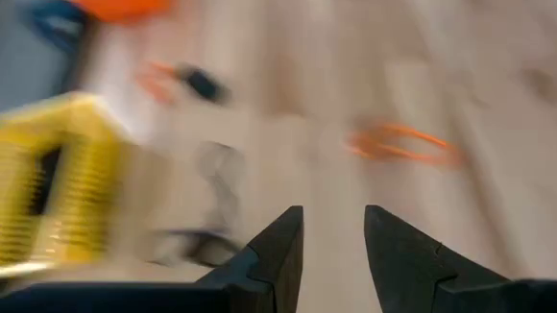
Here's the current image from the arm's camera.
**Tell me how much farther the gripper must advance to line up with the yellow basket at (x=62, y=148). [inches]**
The axial distance from the jaws to the yellow basket at (x=62, y=148) is 7.3 in.

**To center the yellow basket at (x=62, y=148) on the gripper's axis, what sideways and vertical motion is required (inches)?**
To line the gripper up with the yellow basket at (x=62, y=148) in its own frame, it should move 9.7 in to the left and 1.1 in down.

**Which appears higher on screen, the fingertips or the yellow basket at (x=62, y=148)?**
In the frame, the yellow basket at (x=62, y=148) appears higher than the fingertips.

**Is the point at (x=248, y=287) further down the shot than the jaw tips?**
Yes.

